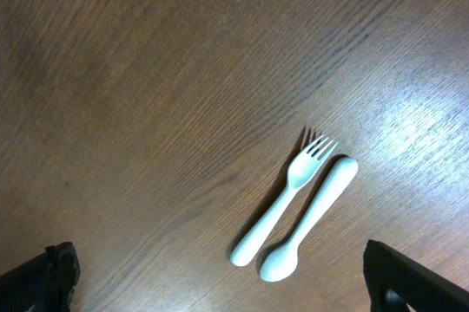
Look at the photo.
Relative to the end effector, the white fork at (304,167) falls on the right.
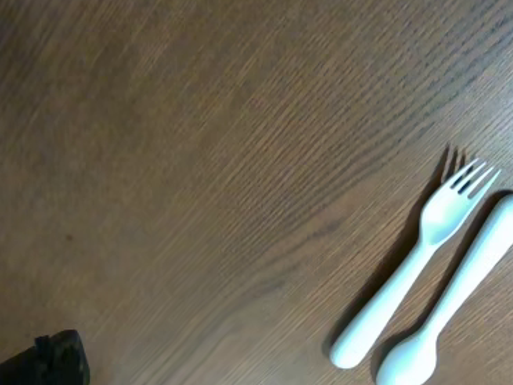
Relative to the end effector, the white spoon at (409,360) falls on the right.
